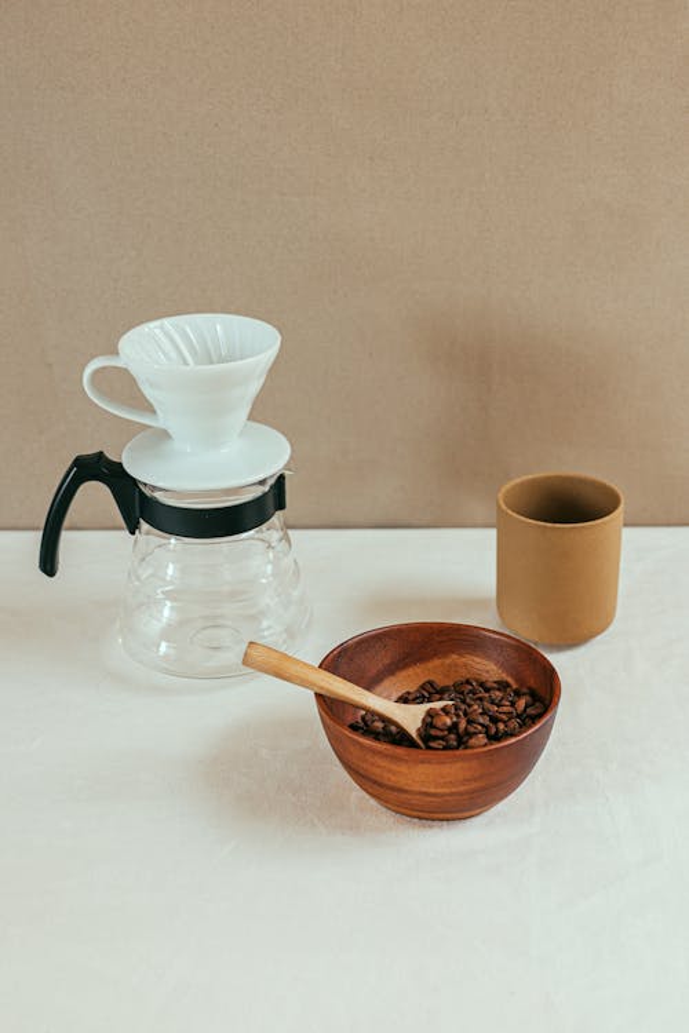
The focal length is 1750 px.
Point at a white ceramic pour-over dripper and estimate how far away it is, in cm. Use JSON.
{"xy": [193, 375], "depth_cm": 109.3}
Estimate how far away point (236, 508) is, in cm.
115.7
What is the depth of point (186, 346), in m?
1.188
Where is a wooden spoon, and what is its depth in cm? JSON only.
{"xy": [338, 689], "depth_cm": 104.9}
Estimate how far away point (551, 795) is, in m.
1.068
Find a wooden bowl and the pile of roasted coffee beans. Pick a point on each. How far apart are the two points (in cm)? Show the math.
Wooden bowl: at (420, 766), depth ≈ 100.6 cm
Pile of roasted coffee beans: at (460, 715), depth ≈ 107.2 cm
Gap across the image ≈ 3.5 cm
Depth gap = 107.2 - 100.6 = 6.6 cm
Straight-line distance = sqrt(gap across the image^2 + depth gap^2) = sqrt(3.5^2 + 6.6^2) = 7.5 cm
